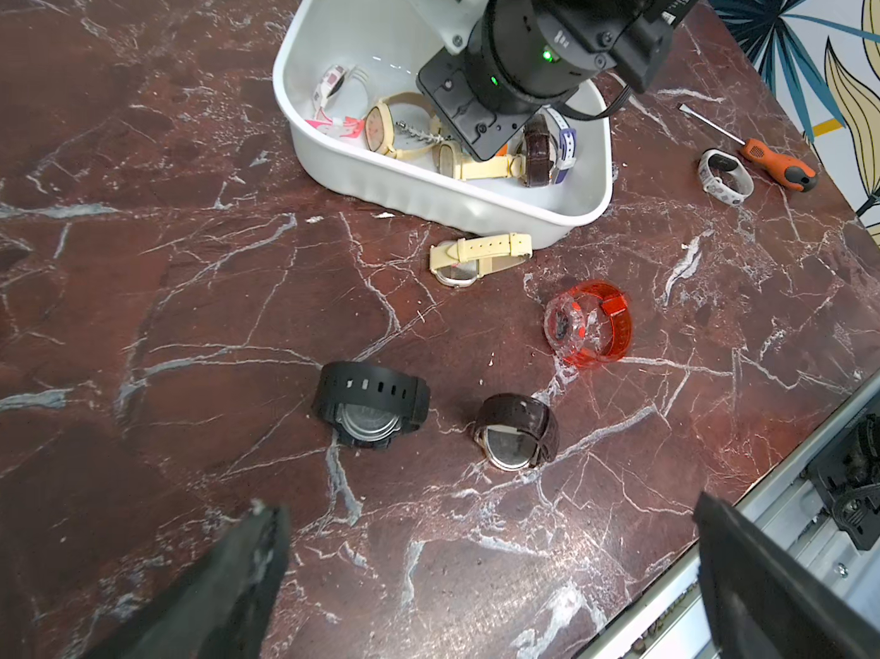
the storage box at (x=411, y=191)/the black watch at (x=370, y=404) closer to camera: the black watch
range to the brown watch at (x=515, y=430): 26.4 centimetres
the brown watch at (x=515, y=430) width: 5.2 centimetres
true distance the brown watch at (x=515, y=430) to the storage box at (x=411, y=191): 16.3 centimetres
